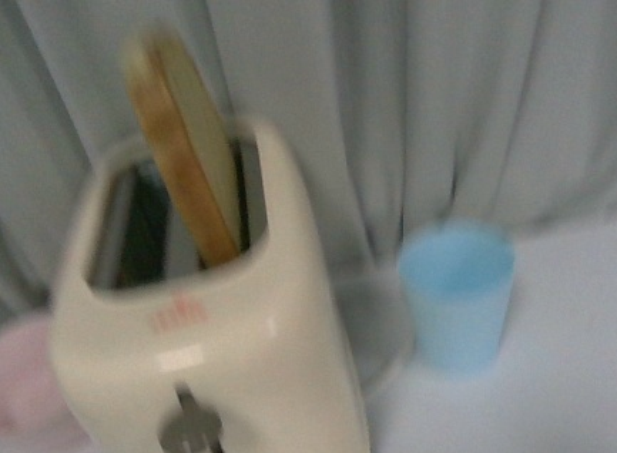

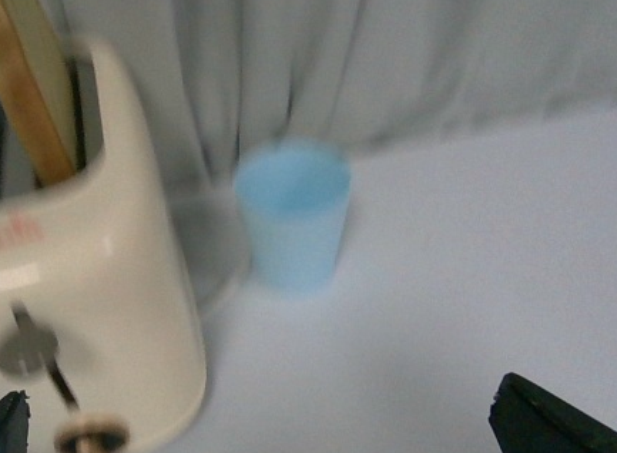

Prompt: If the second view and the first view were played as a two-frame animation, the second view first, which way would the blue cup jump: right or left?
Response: right

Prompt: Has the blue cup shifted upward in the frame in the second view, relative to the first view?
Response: yes

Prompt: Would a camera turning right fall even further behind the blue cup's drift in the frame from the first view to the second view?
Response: yes

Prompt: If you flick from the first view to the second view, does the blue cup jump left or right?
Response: left

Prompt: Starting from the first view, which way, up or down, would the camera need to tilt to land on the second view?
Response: down

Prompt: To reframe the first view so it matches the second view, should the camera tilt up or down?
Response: down

